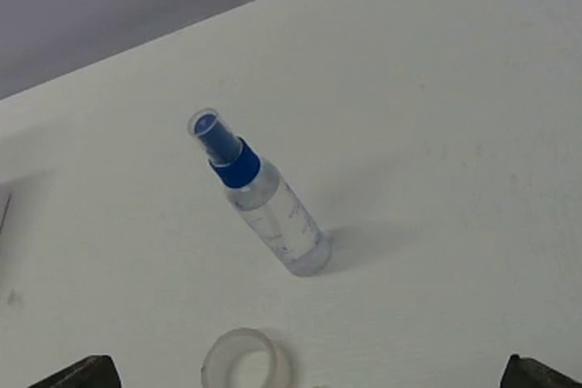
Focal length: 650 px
Q1. Picture-wise, does getting the blue-capped bottle to the tape roll require moving it down or up?
(1) up
(2) down
A1. 2

Q2. With the tape roll held fixed, is a leftward move what the gripper needs to line up with it?
(1) No
(2) Yes
A2. 2

Q3. gripper needs to avoid the blue-capped bottle — move left or right?
(1) right
(2) left
A3. 1

